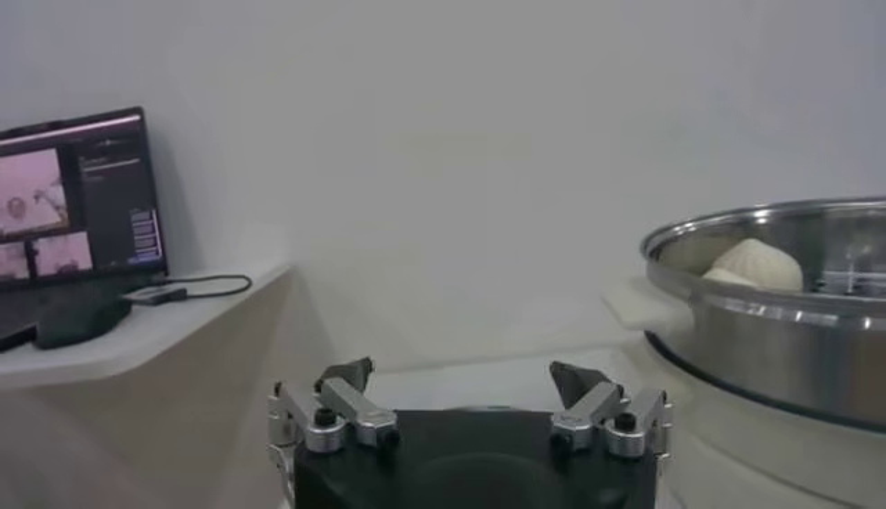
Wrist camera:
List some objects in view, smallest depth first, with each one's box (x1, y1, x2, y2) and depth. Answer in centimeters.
metal steamer pot: [604, 198, 886, 433]; 24.6 cm
white steamed bun: [703, 267, 757, 286]; 42.4 cm

